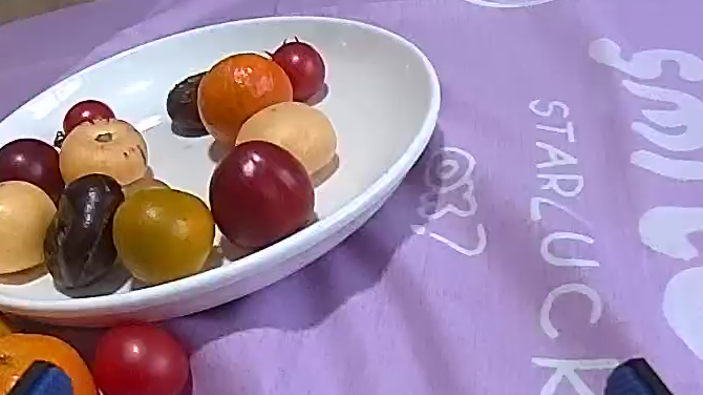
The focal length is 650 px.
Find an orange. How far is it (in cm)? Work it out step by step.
Location: (239, 85)
Endpoints: (202, 118), (278, 65)
Size in the image = sqrt((278 - 202)^2 + (118 - 65)^2) = 93 px
Physical size: about 4.5 cm
Distance = focal length * physical size / size in the image = 650 * 4.5 / 93 = 31.5 cm
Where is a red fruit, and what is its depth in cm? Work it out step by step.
Location: (256, 190)
Endpoints: (212, 215), (304, 169)
Size in the image = sqrt((304 - 212)^2 + (215 - 169)^2) = 103 px
Physical size: about 3.9 cm
Distance = focal length * physical size / size in the image = 650 * 3.9 / 103 = 24.6 cm
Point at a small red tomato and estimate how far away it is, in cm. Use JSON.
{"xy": [140, 366], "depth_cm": 19.7}
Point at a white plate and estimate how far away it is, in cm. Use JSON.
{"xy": [379, 100], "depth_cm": 32.6}
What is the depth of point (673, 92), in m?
0.317
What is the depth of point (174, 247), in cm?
23.0
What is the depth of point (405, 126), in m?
0.288
